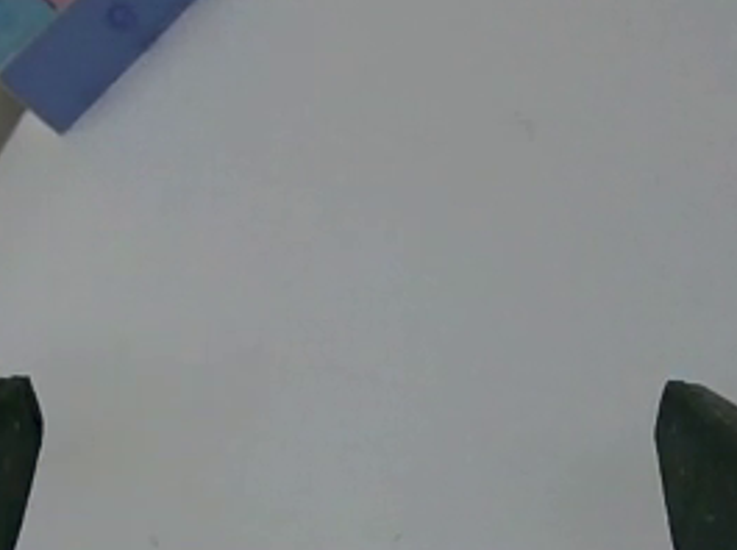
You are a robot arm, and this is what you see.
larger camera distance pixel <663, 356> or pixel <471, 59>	Pixel <471, 59>.
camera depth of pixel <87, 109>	97 cm.
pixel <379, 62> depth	79 cm.
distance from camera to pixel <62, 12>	92 cm.
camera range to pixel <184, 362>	72 cm.
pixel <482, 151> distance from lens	69 cm.
